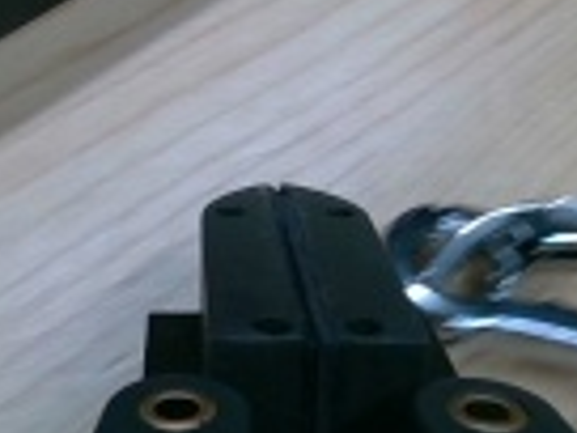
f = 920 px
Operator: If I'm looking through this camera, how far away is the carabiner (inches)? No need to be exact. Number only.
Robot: 4
